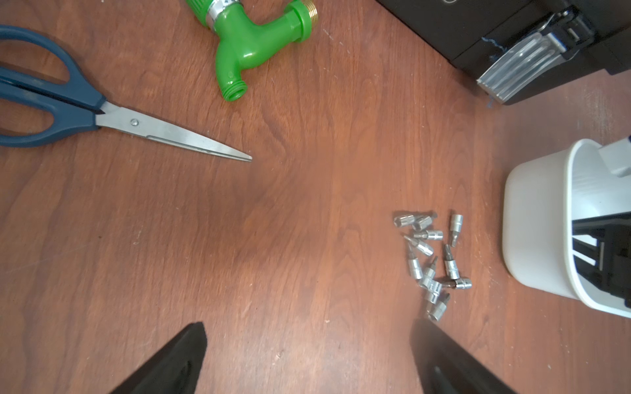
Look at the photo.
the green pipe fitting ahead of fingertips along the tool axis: 0.136 metres.
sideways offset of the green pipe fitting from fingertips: 0.045 metres to the left.
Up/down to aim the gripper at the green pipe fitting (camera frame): Up.
